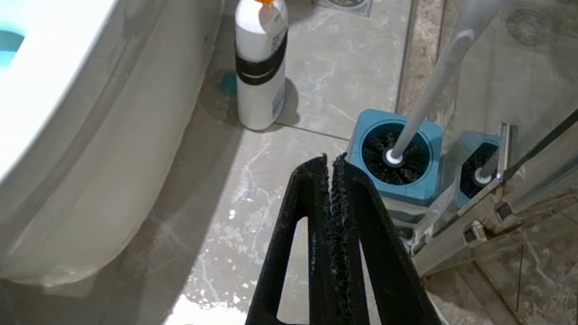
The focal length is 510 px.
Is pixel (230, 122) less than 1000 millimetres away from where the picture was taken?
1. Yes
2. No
1.

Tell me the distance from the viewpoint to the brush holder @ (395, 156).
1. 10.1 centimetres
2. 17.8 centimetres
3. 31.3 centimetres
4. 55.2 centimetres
4.

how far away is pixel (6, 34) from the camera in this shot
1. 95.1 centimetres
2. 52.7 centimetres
2.

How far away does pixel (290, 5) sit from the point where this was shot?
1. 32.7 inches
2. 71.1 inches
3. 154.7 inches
1.

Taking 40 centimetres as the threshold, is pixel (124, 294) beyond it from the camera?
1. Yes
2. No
1.

